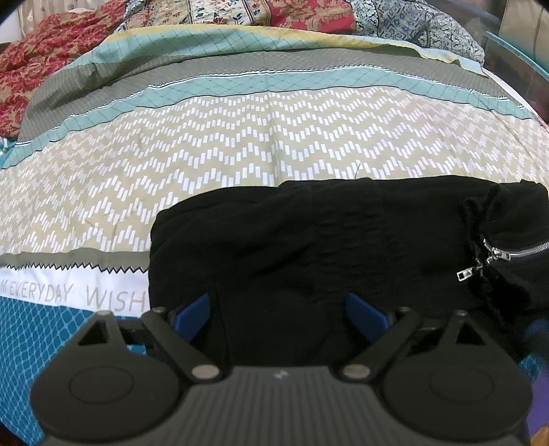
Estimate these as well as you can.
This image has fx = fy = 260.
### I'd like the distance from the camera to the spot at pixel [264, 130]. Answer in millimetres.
Depth: 282 mm.

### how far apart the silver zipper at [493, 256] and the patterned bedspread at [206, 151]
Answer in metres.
About 0.295 m.

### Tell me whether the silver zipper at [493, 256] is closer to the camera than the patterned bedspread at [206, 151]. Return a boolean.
True

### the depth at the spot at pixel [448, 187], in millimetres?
That's 193 mm.

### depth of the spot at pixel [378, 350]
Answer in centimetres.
Depth: 6.9 cm.

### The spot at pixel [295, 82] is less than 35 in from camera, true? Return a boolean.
True

